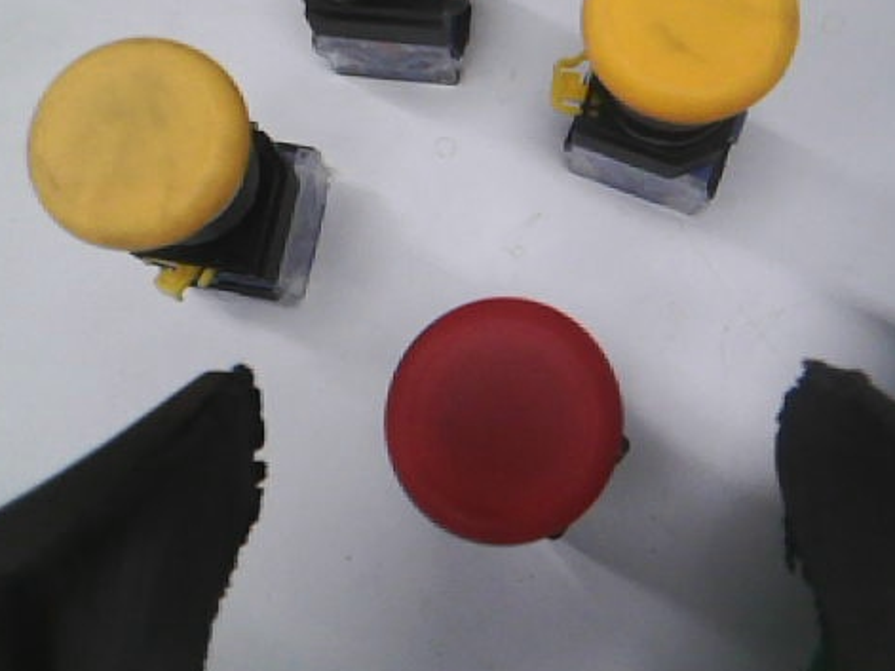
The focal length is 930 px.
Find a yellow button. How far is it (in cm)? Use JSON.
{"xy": [139, 135], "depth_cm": 16.2}
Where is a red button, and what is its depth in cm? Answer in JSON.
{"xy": [504, 400], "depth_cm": 14.8}
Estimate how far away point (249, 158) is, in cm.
16.6
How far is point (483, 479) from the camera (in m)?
0.146
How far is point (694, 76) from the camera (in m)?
0.161
